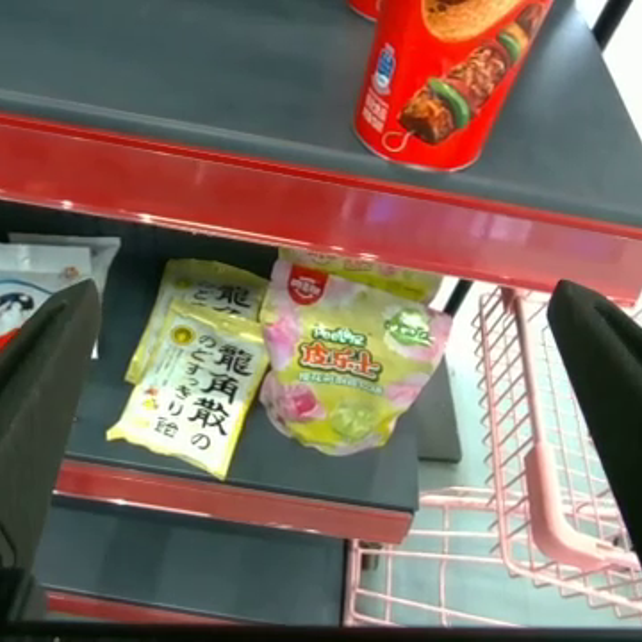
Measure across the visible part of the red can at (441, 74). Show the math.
Actual span ~ 6.0 cm
Opposite edges: (371, 59), (508, 89)
Span in the image = sqrt((508 - 371)**2 + (89 - 59)**2) = 140 px
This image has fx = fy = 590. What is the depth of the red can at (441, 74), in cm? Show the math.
Distance from the camera = focal length * actual span / span in the image = 590 * 6.0 / 140 = 25.3 cm
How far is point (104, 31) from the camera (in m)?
0.327
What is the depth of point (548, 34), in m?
0.394
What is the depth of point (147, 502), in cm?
62.0
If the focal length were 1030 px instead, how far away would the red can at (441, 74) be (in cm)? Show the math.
Distance from the camera = focal length * actual span / span in the image = 1030 * 6.0 / 140 = 44.1 cm
